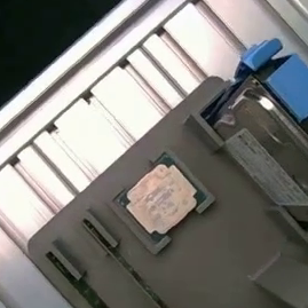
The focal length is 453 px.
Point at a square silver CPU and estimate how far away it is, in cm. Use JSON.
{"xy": [163, 199], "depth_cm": 34.5}
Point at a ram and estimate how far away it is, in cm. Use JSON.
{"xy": [97, 234], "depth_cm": 33.7}
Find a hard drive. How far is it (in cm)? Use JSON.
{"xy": [301, 157], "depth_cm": 22.9}
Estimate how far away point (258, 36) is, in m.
0.37
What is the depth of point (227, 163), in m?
0.36
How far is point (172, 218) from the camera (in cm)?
34.5
